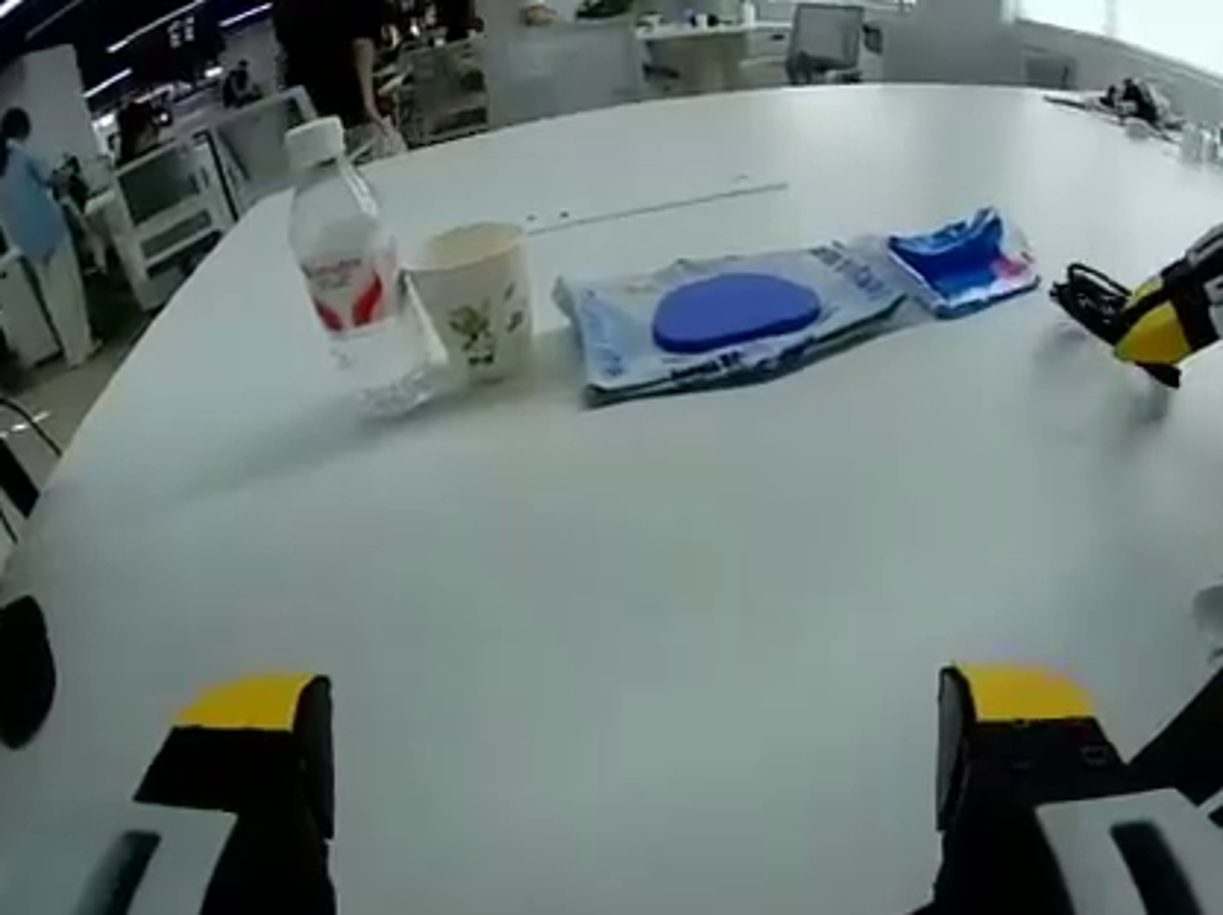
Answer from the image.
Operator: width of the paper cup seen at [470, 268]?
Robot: 60 mm wide.
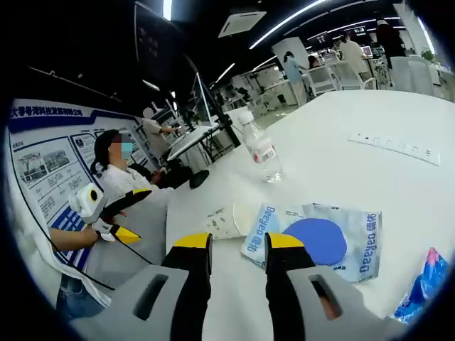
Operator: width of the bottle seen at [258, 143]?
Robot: 55 mm wide.
